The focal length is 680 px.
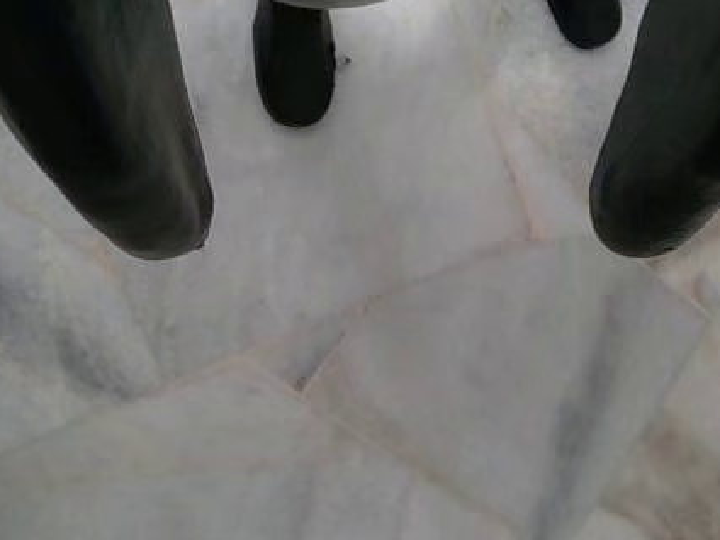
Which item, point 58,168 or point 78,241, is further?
point 78,241

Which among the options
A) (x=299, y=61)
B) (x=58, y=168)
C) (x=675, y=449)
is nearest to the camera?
(x=58, y=168)

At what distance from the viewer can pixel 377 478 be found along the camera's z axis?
66.9cm

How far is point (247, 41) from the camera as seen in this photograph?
0.61 meters

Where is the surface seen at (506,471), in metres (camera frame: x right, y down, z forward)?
(0.153, 0.209, 0.695)

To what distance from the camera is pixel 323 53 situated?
1.942ft

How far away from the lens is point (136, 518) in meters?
0.63

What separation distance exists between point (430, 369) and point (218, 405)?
206 millimetres

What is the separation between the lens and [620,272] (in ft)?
2.29

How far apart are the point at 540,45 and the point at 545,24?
21mm

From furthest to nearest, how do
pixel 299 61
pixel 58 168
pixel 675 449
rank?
pixel 675 449 → pixel 299 61 → pixel 58 168

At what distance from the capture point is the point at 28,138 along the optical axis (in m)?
0.08

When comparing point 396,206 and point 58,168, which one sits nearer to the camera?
point 58,168

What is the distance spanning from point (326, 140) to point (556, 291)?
0.910 feet

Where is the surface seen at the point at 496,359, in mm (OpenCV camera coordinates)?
(139, 90, 681)

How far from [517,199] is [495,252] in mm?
57

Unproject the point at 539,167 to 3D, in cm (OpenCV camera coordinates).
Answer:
(18.0, -10.3, 67.1)

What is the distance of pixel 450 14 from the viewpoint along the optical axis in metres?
0.64

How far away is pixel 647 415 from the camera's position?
719 millimetres

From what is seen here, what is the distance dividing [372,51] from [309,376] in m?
0.31

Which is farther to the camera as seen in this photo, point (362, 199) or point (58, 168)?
point (362, 199)

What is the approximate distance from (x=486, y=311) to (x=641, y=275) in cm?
17.8

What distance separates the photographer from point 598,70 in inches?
26.56
